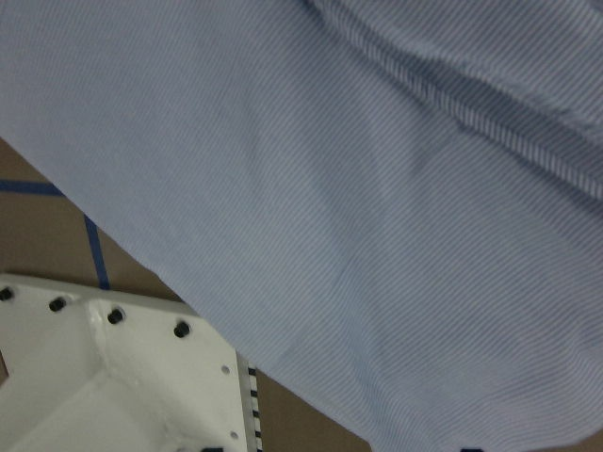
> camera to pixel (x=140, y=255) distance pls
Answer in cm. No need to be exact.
31
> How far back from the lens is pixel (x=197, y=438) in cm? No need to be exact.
38
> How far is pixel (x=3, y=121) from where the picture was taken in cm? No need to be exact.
31
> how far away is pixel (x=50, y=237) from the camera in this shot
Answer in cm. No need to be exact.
36
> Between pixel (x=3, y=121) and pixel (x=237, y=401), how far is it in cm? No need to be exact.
27
